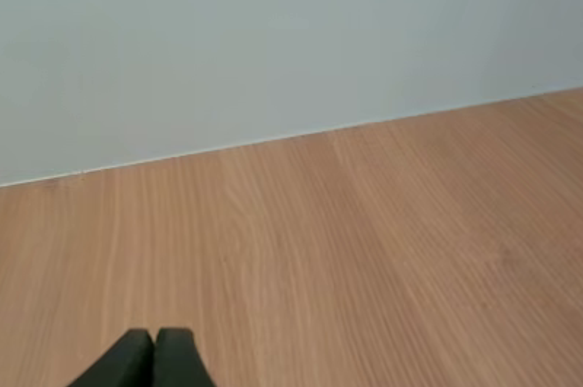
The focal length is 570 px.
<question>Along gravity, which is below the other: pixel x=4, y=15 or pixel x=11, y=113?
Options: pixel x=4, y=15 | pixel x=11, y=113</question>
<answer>pixel x=11, y=113</answer>
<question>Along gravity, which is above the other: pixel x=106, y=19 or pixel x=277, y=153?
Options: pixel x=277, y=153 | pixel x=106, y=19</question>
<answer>pixel x=106, y=19</answer>
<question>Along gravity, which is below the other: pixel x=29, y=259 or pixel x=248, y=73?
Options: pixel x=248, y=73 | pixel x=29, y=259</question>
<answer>pixel x=29, y=259</answer>
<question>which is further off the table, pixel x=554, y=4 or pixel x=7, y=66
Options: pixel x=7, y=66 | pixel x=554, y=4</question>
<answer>pixel x=7, y=66</answer>
